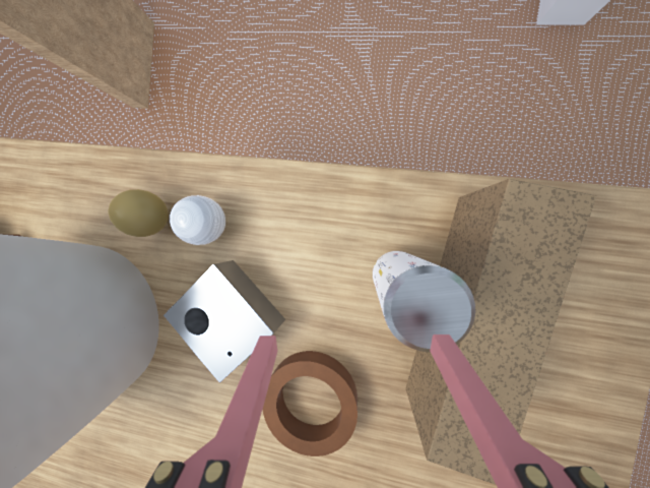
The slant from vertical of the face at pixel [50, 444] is 7 deg.
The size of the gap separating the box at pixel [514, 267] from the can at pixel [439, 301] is 17 millimetres.
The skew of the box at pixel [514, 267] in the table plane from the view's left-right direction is 76 deg.
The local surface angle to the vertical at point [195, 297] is 90 deg.
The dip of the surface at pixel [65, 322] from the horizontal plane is 83 deg.
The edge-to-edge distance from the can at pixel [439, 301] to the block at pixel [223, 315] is 118 millimetres.
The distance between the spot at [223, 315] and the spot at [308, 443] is 176 millimetres.
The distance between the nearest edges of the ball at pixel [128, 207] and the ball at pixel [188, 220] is 22 millimetres.
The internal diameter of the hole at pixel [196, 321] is 32 millimetres.
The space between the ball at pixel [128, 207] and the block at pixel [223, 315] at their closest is 85 millimetres.
